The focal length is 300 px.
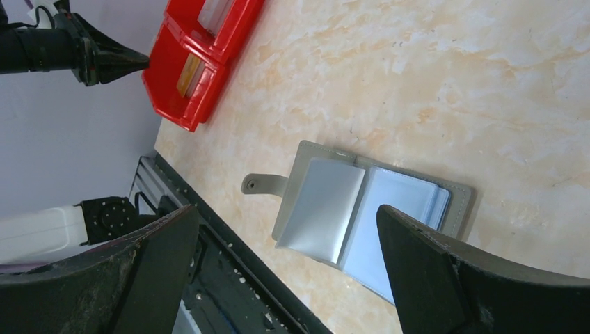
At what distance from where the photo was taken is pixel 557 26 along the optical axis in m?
0.189

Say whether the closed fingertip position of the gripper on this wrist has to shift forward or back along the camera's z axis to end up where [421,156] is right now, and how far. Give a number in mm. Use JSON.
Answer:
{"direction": "forward", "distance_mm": 89}

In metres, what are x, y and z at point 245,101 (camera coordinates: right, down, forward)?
(-0.072, -0.098, 0.436)

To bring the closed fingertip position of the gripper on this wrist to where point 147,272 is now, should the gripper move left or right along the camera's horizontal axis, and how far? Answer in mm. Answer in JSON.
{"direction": "left", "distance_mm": 43}

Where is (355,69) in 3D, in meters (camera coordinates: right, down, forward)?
(0.061, -0.099, 0.300)

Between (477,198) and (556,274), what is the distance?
15.3 cm

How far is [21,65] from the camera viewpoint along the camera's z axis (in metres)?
0.398

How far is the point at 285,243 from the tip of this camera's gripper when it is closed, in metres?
0.130

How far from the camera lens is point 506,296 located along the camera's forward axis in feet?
0.196

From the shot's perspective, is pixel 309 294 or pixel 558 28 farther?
pixel 309 294

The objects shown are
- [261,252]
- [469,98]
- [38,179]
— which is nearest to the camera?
[469,98]

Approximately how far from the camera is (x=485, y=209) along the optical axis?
7.92 inches

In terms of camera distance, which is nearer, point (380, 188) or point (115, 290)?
point (115, 290)

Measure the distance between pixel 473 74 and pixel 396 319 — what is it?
0.194 metres

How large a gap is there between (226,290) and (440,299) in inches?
14.11

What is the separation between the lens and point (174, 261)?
4.56 inches

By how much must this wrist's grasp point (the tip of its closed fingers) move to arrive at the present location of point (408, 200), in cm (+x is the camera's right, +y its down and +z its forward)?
(9.0, 0.3, 8.0)

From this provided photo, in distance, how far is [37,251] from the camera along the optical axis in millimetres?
368

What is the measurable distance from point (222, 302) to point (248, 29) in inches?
15.42

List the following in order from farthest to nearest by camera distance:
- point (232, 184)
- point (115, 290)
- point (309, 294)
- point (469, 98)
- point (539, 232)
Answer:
1. point (232, 184)
2. point (309, 294)
3. point (469, 98)
4. point (539, 232)
5. point (115, 290)

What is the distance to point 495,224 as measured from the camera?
196 mm

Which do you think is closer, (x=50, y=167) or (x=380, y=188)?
(x=380, y=188)

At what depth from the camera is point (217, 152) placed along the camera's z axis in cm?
47.1

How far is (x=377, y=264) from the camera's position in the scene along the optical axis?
23.9cm

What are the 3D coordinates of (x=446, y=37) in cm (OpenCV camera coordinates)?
(12.1, -10.5, 23.8)

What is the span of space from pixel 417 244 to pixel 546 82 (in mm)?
167

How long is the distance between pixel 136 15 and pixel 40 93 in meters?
0.245
